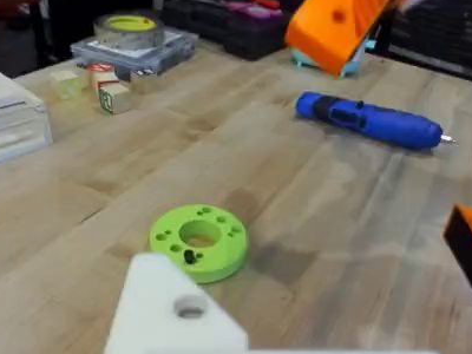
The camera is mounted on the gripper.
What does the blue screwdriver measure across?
4.4 centimeters
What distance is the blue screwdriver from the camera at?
58.6 centimeters
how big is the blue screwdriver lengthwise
22.8 centimeters
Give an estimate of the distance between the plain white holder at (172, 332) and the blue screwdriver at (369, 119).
53.8 centimeters
